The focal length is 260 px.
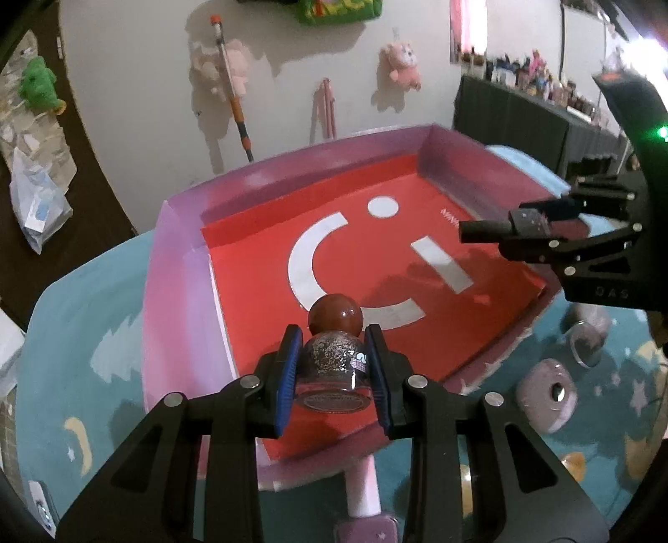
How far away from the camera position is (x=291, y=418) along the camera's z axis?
0.445 feet

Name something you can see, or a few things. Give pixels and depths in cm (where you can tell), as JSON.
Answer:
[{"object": "big pink-walled box", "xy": [167, 288], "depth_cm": 15.1}, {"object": "lilac round case", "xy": [547, 393]}, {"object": "table", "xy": [63, 318]}, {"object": "round brown cap", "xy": [335, 313], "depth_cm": 11.3}, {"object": "pale pink bottle", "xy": [365, 497]}]

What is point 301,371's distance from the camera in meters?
0.096

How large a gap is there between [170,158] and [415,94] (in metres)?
1.198

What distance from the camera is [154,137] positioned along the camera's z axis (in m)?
0.795

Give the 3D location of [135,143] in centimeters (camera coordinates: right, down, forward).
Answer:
(-83.8, -52.4, 77.0)

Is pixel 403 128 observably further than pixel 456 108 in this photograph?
No

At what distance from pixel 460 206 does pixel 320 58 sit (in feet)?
3.223

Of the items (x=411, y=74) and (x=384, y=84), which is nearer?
(x=411, y=74)

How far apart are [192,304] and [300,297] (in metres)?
0.087

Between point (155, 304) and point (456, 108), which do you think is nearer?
point (155, 304)

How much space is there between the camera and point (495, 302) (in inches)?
6.92

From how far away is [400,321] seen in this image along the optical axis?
6.99 inches

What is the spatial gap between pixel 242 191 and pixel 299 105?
941mm

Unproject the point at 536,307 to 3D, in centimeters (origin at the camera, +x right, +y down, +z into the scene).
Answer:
(16.4, 3.3, 15.7)

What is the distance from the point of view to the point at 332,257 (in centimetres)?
22.3

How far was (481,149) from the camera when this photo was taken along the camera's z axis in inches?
8.65

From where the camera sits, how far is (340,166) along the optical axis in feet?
0.844
